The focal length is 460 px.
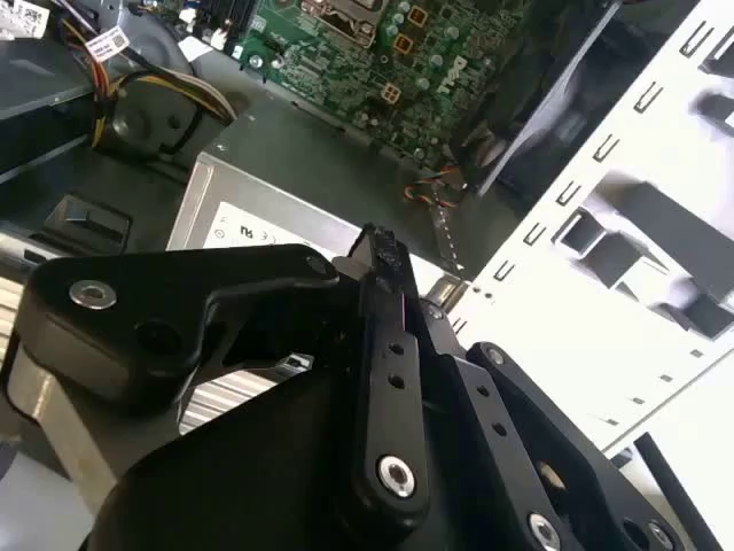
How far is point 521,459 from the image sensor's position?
7.4 cm

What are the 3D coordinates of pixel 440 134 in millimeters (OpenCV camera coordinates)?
(56, -104, 337)

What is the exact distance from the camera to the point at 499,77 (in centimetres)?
26.0

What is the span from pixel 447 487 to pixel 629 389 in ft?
1.676

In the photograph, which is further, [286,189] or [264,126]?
[264,126]

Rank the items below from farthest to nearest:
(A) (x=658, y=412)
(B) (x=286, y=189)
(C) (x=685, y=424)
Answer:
(C) (x=685, y=424) > (A) (x=658, y=412) > (B) (x=286, y=189)

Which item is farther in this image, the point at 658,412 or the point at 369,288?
the point at 658,412

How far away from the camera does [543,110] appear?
0.621 ft

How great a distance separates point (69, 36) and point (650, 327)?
1.771 feet

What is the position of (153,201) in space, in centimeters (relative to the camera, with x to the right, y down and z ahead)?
(-15.9, -5.5, 33.7)

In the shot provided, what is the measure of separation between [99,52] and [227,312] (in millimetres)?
281

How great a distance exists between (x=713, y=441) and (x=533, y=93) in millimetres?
2102

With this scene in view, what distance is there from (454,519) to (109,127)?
1.216 feet

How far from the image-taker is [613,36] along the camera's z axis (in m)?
0.180

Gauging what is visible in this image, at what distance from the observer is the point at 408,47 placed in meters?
0.301

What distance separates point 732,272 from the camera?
26.1cm

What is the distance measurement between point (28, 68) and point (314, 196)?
0.189 m

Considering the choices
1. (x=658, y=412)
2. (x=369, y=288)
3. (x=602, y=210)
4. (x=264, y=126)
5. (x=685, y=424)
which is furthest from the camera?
(x=685, y=424)

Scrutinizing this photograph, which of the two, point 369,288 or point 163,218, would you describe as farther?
point 163,218

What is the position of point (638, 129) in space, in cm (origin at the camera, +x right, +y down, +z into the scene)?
(10.8, -5.7, 17.7)

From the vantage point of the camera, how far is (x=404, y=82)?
0.317 metres

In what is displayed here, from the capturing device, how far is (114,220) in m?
0.223

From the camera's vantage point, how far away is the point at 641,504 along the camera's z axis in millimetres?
79
